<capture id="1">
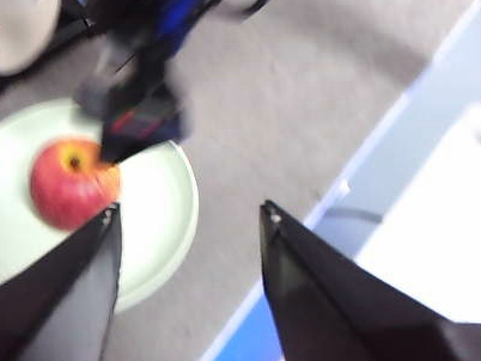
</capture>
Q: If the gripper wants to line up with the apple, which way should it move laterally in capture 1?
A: left
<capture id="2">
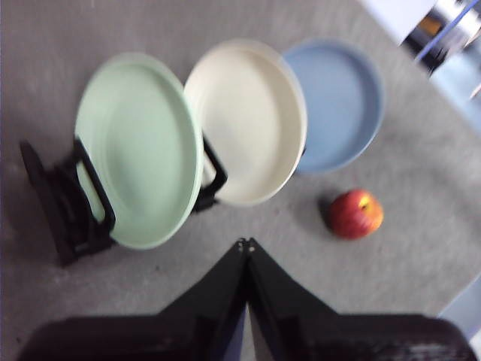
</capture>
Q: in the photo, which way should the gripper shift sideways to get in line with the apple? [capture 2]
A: right
